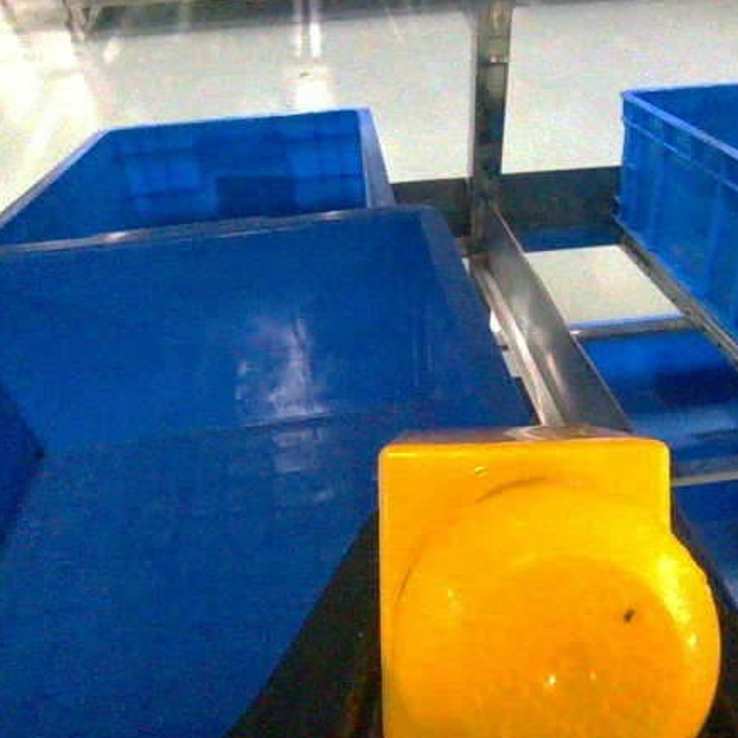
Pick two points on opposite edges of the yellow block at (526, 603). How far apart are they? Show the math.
Physical span ≈ 3.2 cm
Edges: (379, 603), (715, 603)
Span in the image = 715 - 379 = 336 px
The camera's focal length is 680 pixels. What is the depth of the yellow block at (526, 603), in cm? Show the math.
Depth = focal length × physical span / span in the image = 680 × 3.2 / 336 = 6.5 cm
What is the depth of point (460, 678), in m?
0.061
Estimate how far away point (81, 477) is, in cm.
50.8
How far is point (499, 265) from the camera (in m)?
0.874
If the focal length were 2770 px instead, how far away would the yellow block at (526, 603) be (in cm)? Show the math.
Depth = focal length × physical span / span in the image = 2770 × 3.2 / 336 = 26.4 cm
